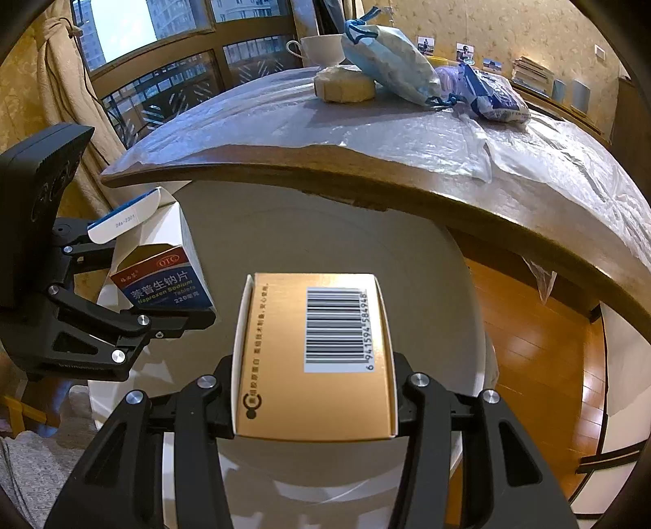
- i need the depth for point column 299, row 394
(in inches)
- About 2.7 inches from the camera.
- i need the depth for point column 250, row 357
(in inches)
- About 3.0 inches from the camera.
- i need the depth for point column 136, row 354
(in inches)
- About 3.8 inches from the camera.
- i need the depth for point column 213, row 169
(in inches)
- About 5.6 inches from the camera.
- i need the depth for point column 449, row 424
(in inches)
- About 2.1 inches from the camera.
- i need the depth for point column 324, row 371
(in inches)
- About 2.9 inches from the camera.
